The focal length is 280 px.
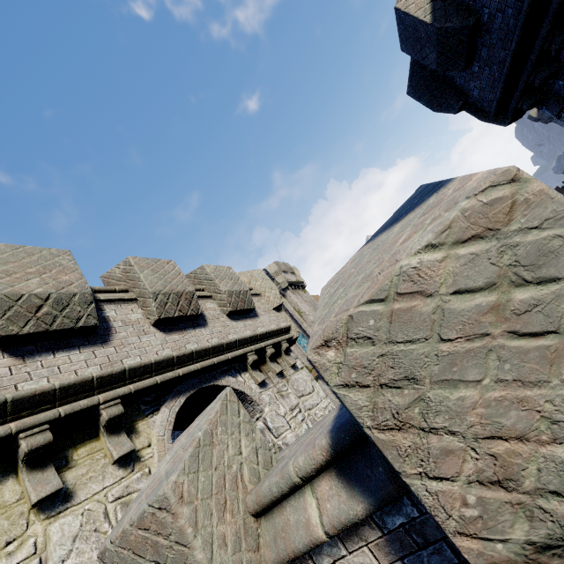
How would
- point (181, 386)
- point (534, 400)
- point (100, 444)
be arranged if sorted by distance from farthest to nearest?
point (181, 386) > point (100, 444) > point (534, 400)

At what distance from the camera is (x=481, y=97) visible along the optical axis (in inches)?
299

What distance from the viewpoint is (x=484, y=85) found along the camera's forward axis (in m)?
7.13

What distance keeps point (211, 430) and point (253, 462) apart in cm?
53

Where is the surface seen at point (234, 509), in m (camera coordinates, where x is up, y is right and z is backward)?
(-1.94, -0.40, -2.40)

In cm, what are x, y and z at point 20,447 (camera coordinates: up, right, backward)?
(-211, -334, -361)

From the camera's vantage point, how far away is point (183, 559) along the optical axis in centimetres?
208

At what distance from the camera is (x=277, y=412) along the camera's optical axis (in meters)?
7.37

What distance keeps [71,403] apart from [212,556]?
352 centimetres

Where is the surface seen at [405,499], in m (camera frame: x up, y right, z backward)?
(-1.42, 0.81, -1.84)

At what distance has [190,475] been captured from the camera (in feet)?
7.80

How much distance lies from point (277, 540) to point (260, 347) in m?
6.37

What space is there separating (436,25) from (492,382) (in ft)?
25.7

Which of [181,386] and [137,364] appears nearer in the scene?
[137,364]

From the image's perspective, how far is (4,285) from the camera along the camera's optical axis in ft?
14.0

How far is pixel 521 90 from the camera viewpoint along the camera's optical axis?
21.4ft

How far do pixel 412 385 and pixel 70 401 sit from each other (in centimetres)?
502

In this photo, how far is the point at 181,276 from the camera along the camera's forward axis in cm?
756

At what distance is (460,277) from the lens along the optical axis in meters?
1.27

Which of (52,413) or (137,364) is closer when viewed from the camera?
(52,413)

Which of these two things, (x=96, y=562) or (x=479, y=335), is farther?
(x=96, y=562)

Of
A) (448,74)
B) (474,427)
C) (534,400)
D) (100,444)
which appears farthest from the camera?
(448,74)

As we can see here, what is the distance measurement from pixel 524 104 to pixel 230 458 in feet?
32.0
